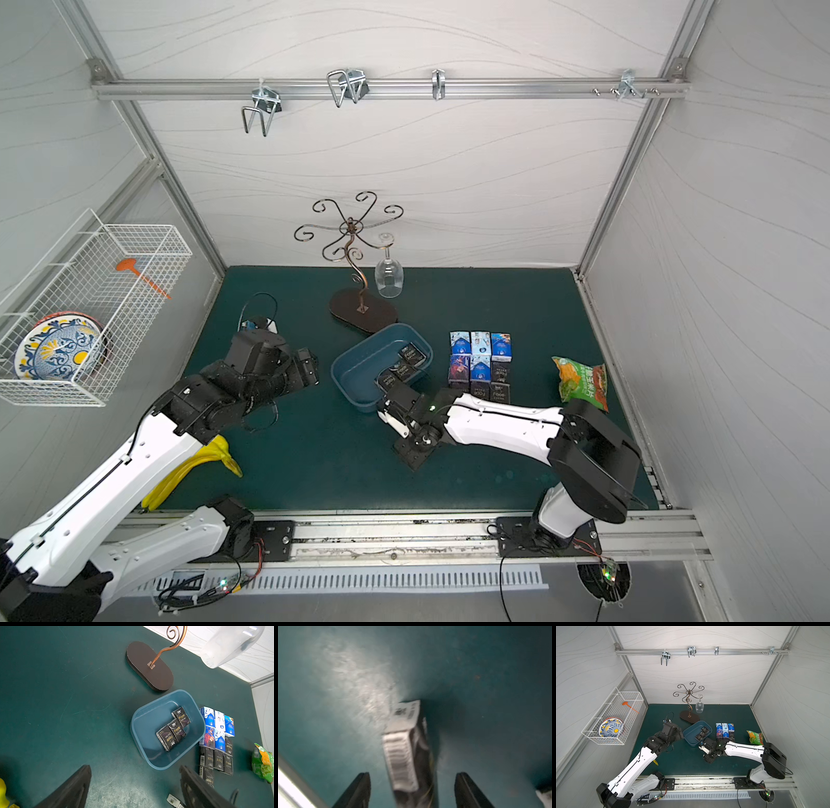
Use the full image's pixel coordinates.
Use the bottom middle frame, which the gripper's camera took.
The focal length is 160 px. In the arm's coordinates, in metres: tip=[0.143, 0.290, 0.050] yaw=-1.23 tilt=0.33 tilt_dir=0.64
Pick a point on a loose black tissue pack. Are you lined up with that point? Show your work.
Loose black tissue pack: at (409, 750)
Spot straight below the gripper: (405, 786)
Offset right in the picture ≈ 0.003 m
Offset up in the picture ≈ 0.027 m
Picture right, in the arm's axes = (cos(yaw), sin(yaw)) = (cos(-1.23), sin(-1.23)) = (0.334, -0.942)
Picture up, in the arm's axes = (-sin(yaw), cos(yaw)) = (0.942, 0.334)
Move = offset right * picture right + offset up * picture up = 0.003 * (0.334, -0.942) + 0.027 * (0.942, 0.334) = (0.026, 0.006) m
Target = tip + move = (0.143, 0.290) + (0.026, 0.006) = (0.169, 0.296) m
Distance to move = sqrt(0.026^2 + 0.006^2) = 0.027 m
Lined up (within 0.02 m)? 0.027 >= 0.02, so no
